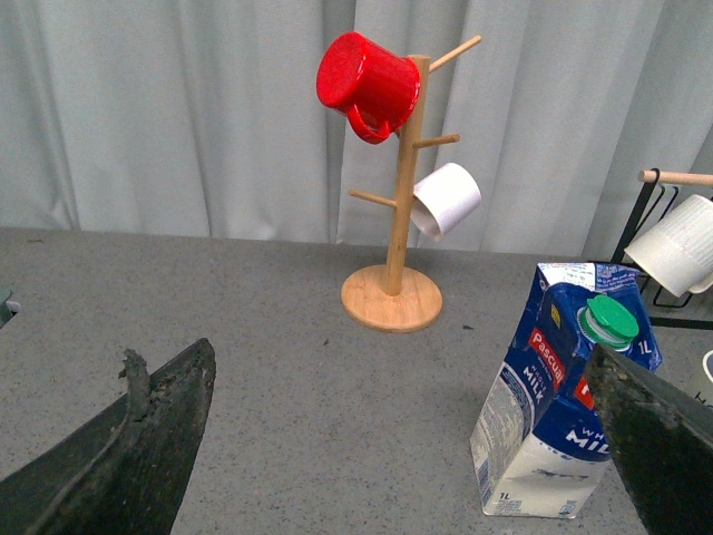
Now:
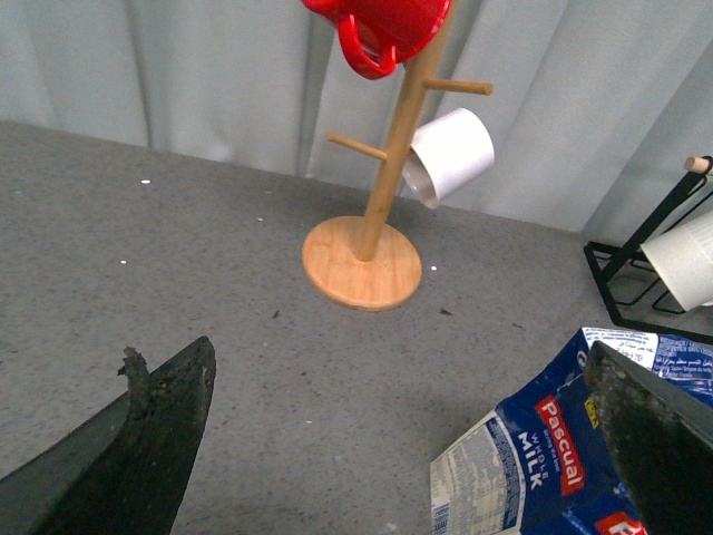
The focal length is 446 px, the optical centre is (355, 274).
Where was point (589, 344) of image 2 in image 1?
[543, 272]
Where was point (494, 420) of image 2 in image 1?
[505, 369]
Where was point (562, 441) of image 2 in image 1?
[549, 358]
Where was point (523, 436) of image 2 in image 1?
[526, 370]
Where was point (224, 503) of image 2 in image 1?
[303, 477]
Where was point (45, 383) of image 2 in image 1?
hidden
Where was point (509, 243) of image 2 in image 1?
[516, 271]
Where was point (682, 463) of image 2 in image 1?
on the gripper
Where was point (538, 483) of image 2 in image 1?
[541, 397]
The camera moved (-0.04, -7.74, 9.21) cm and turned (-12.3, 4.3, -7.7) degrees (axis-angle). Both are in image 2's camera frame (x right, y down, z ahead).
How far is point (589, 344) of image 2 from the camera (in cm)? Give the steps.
Match in image 1: (543, 272)
Lens distortion: small
Without the rotation = (543, 272) rotated by (12.3, -4.3, 7.7) degrees = (513, 199)
Disparity in y = 199 − 344 = -145 px
Pixels from centre = 199 − 274 = -75 px
Depth = (focal length × move down − pixels from centre × move ahead) / disparity = (446 × (-7.74) − (-75) × 9.21) / (-145) = (-3452.04 − (-690.75)) / (-145) = -2761.29 / (-145) = 19.0 cm
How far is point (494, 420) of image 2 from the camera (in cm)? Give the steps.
Match in image 1: (505, 369)
Lens distortion: small
Without the rotation = (505, 369) rotated by (12.3, -4.3, 7.7) degrees = (458, 287)
Disparity in y = 287 − 420 = -133 px
Pixels from centre = 287 − 274 = 13 px
Depth = (focal length × move down − pixels from centre × move ahead) / disparity = (446 × (-7.74) − 13 × 9.21) / (-133) = (-3452.04 − 119.73) / (-133) = -3571.77 / (-133) = 26.9 cm
